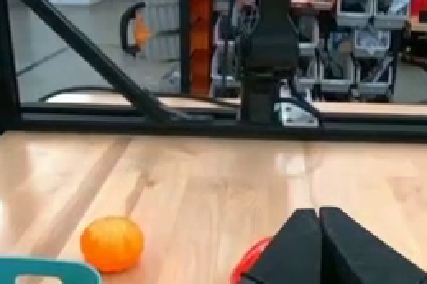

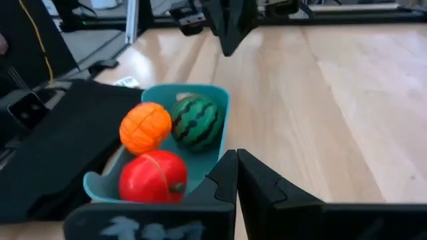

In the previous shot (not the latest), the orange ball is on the left.
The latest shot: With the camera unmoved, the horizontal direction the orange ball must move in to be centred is right.
